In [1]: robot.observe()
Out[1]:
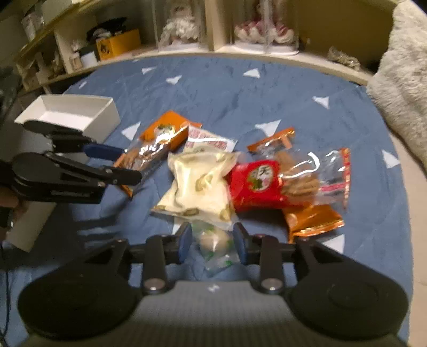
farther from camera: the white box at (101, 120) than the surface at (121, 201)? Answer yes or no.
yes
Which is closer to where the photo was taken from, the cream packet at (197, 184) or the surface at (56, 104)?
the cream packet at (197, 184)
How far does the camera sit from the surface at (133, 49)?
roughly 63.2 centimetres
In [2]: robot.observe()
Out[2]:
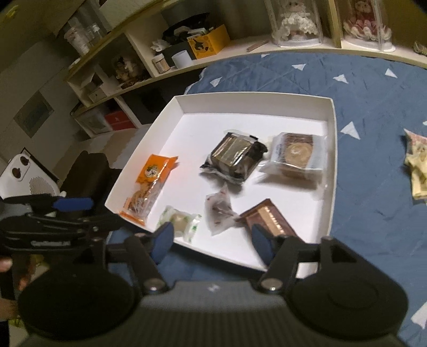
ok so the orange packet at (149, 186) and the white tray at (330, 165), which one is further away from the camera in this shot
the orange packet
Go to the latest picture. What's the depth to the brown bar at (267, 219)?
roughly 23.2 centimetres
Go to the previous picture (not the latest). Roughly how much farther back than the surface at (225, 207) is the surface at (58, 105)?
roughly 14.9 centimetres
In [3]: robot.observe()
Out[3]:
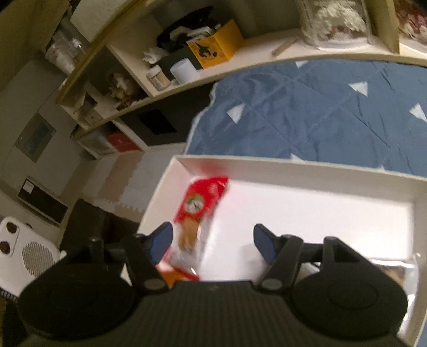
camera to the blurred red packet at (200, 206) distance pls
roughly 22.6 centimetres
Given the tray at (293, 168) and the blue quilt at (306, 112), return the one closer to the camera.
the tray
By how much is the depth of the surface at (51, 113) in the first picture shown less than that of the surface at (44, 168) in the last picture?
102.5 centimetres
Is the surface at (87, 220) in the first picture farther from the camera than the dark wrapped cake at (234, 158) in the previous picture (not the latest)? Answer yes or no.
no
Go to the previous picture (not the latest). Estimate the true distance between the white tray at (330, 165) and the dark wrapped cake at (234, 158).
roughly 13.2 centimetres
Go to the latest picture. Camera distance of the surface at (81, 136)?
roughly 109.7 centimetres
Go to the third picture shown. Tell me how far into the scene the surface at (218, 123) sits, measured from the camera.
roughly 33.3 centimetres
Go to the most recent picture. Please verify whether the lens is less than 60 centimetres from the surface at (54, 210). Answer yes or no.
no
